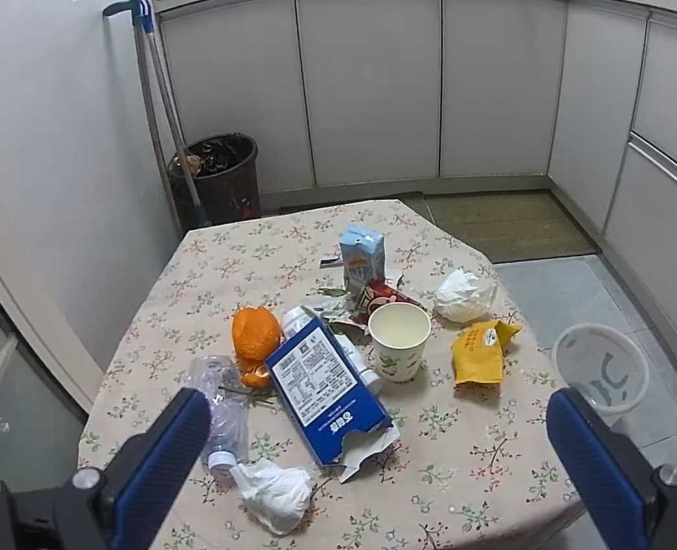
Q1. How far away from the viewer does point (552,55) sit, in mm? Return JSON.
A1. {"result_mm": 956}

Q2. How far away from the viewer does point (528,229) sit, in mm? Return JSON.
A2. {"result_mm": 1122}

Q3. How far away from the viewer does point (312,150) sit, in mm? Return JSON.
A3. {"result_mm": 1173}

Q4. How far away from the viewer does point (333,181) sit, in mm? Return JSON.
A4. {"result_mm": 1248}

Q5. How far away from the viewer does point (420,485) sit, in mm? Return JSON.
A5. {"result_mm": 367}

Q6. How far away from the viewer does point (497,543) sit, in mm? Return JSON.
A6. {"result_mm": 322}

